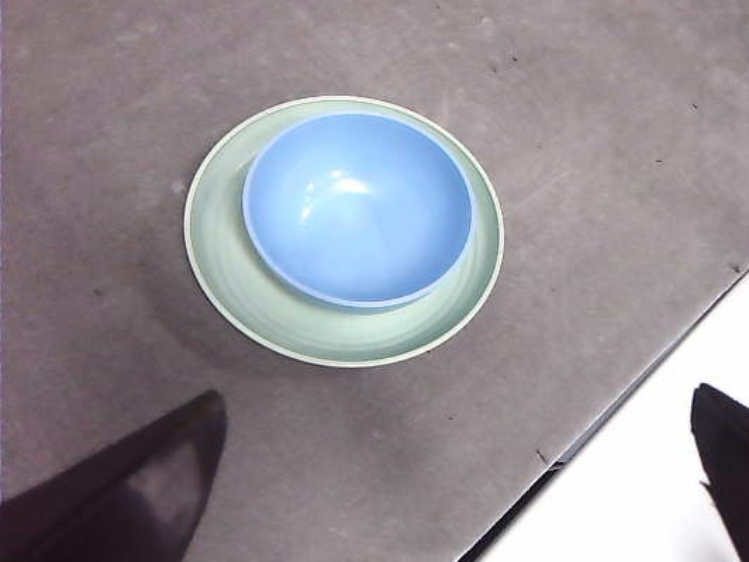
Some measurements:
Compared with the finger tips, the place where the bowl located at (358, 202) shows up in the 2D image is higher.
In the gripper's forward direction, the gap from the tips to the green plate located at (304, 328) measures 23 cm.
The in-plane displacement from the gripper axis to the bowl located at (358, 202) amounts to 7 cm to the left and 5 cm down.
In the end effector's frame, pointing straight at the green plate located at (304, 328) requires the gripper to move down.
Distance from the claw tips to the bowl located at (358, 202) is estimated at 33 cm.
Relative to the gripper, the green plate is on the left.
